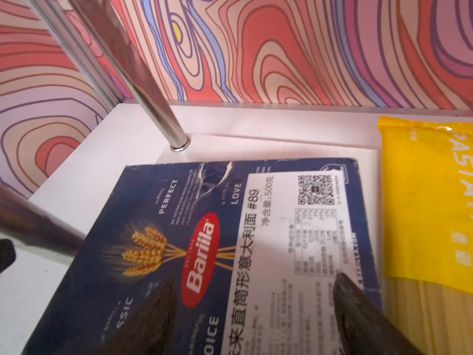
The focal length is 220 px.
Relative to the end effector, the yellow bag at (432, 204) falls on the right.
Measured from the camera, the yellow bag is 16.7 cm away.
Relative to the gripper, the wide blue box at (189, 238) is on the left.
Moving straight along its axis, the tool tip reaches the level of the wide blue box after 5.3 cm.
